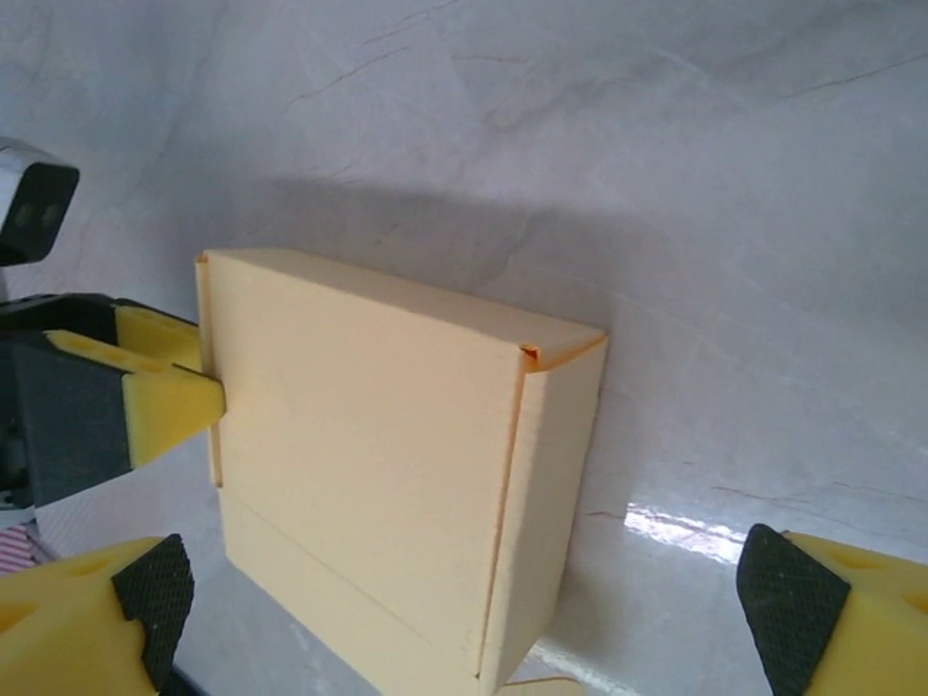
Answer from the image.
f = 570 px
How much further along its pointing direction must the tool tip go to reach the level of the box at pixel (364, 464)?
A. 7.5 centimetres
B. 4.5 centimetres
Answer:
A. 7.5 centimetres
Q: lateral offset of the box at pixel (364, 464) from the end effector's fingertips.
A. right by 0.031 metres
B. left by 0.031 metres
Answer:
B. left by 0.031 metres
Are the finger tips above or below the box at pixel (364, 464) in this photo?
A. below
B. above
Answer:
A. below
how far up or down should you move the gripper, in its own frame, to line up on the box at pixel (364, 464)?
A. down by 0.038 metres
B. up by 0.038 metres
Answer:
A. down by 0.038 metres
